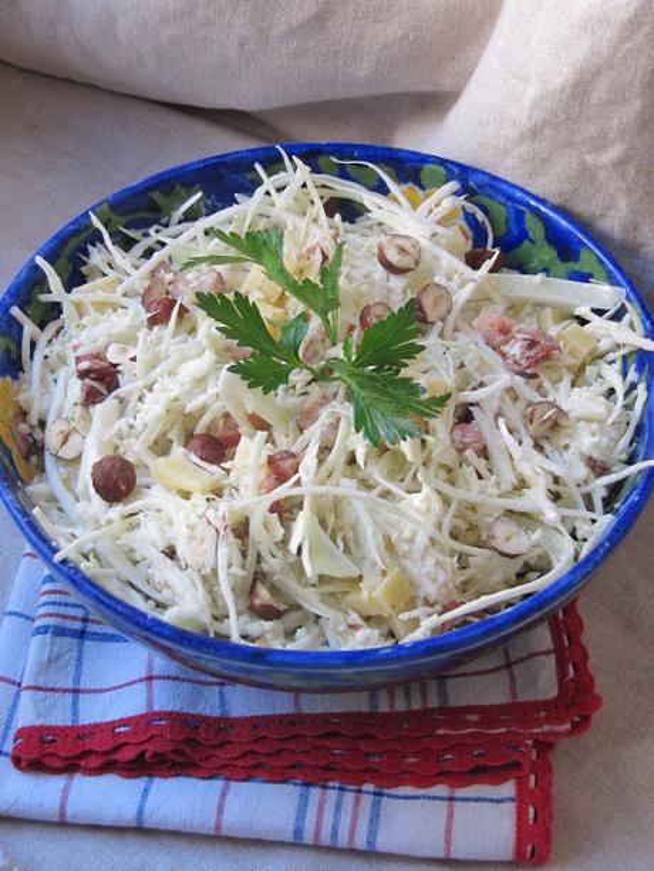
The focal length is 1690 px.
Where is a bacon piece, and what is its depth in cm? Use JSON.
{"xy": [529, 350], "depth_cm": 56.5}
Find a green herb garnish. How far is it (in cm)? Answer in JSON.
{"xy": [353, 370], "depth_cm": 53.8}
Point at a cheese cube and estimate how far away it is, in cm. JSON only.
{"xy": [184, 475], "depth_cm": 53.8}
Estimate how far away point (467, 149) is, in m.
0.658
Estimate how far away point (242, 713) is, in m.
0.561
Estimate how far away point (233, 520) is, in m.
0.523
